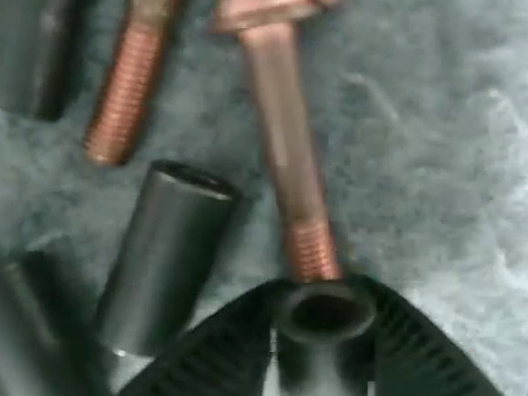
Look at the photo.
What does the short dark metal sleeve at pixel x=179, y=221 measure across (mm)?
16 mm
If I'm looking through this camera, how far away is the short dark metal sleeve at pixel x=179, y=221?
A. 58 mm
B. 163 mm
C. 273 mm
D. 97 mm
D. 97 mm
How far are the copper bolt at pixel x=261, y=4 and the short dark metal sleeve at pixel x=179, y=221 from each other?
A. 23 mm
B. 8 mm
C. 40 mm
D. 13 mm
C. 40 mm
